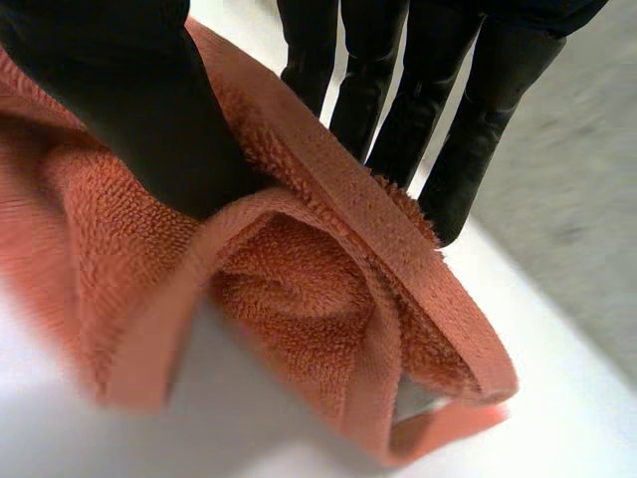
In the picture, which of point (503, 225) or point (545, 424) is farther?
point (503, 225)

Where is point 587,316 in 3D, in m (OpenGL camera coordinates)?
(0.329, -0.097, -0.468)

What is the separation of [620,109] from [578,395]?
31.6cm

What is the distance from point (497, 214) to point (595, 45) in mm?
221

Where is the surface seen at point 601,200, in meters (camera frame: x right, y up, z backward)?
(0.334, 0.041, -0.453)

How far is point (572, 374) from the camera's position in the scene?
40.2cm

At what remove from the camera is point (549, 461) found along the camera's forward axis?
0.308m

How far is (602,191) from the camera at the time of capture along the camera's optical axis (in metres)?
0.452

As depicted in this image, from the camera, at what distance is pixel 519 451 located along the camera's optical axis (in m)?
0.300

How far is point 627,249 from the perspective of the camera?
44.1cm

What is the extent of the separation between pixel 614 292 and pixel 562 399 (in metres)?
0.168

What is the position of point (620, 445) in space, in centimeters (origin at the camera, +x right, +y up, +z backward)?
(28.3, -19.4, -36.1)

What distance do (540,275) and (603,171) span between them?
0.463 feet

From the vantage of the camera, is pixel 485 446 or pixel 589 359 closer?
pixel 485 446

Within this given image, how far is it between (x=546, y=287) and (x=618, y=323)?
8.1cm

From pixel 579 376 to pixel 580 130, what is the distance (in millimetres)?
281

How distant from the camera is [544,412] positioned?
34.3 cm

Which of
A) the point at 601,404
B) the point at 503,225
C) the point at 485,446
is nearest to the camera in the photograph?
the point at 485,446

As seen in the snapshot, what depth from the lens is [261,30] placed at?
26.40 inches

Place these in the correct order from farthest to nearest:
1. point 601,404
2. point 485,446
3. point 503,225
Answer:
point 503,225, point 601,404, point 485,446

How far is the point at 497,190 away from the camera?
0.525 metres

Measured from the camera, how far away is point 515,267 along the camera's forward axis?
0.511 m
